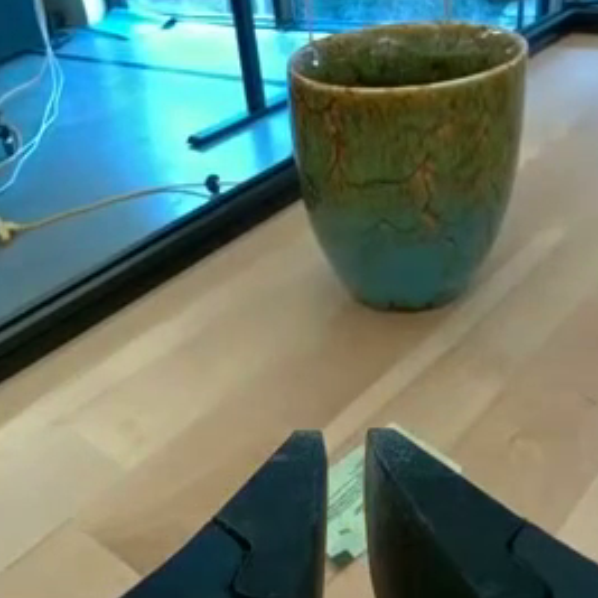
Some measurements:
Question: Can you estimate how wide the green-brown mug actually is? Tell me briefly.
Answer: In reality, the green-brown mug is 9.2 cm wide.

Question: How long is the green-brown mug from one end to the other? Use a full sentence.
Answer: At full length, the green-brown mug measures close to 13.6 cm.

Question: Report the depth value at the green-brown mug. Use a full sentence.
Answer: The distance between the camera and the green-brown mug comes out to 26.9 cm.

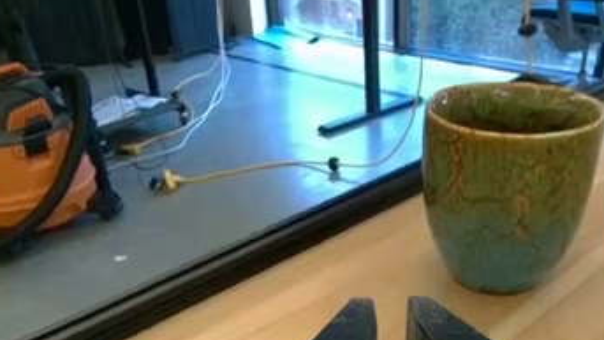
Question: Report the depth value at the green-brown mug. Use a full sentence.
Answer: The distance between the camera and the green-brown mug comes out to 29.0 cm.

